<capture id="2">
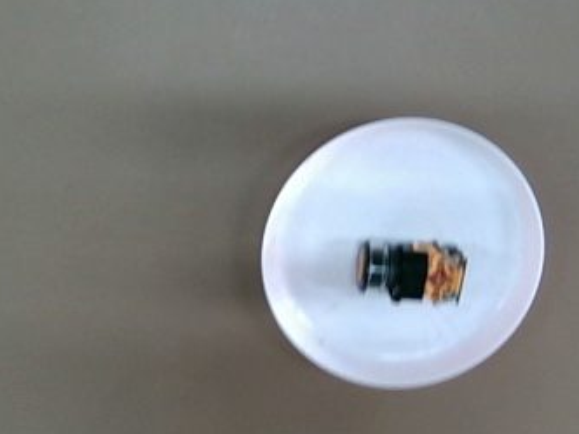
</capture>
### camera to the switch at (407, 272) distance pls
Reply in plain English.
The z-distance from the camera to the switch at (407, 272) is 42.7 cm.

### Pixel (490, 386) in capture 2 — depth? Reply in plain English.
Pixel (490, 386) in capture 2 appears at a camera distance of 48.3 cm.

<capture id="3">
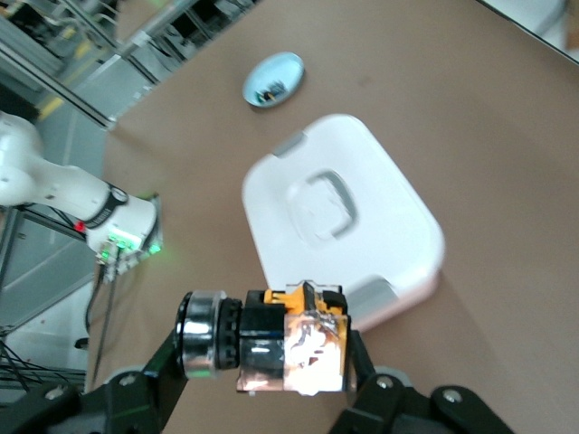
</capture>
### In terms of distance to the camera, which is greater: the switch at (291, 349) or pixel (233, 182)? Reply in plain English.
Between the switch at (291, 349) and pixel (233, 182), the object deeper in the scene is pixel (233, 182).

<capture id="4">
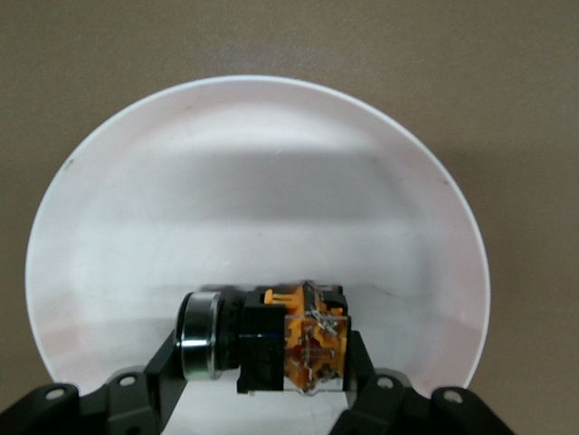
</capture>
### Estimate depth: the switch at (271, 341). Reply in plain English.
In this image, the depth of the switch at (271, 341) is roughly 13.0 cm.

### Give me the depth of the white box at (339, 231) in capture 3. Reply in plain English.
The distance between the camera and the white box at (339, 231) in capture 3 comes out to 48.2 cm.

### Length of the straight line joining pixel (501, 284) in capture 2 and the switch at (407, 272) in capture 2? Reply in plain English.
The distance separating pixel (501, 284) in capture 2 and the switch at (407, 272) in capture 2 is roughly 7.8 cm.

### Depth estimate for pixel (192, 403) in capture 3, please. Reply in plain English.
In camera coordinates, pixel (192, 403) in capture 3 has a depth of 65.6 cm.

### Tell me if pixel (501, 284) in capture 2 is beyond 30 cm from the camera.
yes

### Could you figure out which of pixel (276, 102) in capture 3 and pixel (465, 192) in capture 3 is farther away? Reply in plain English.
Of pixel (276, 102) in capture 3 and pixel (465, 192) in capture 3, the more remote from the camera is pixel (276, 102) in capture 3.

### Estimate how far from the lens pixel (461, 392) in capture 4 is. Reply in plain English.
Seen from the camera, pixel (461, 392) in capture 4 lies at a depth of 10.3 cm.

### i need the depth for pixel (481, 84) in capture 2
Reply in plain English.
The distance from the camera to pixel (481, 84) in capture 2 is 42.6 cm.

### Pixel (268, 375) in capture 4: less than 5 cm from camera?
no

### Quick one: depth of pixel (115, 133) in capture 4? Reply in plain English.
Pixel (115, 133) in capture 4 lies at roughly 12.6 cm from the camera.

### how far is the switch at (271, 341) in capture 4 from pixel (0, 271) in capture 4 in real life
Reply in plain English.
Pixel (0, 271) in capture 4 and the switch at (271, 341) in capture 4 sit about 13.3 cm from each other.

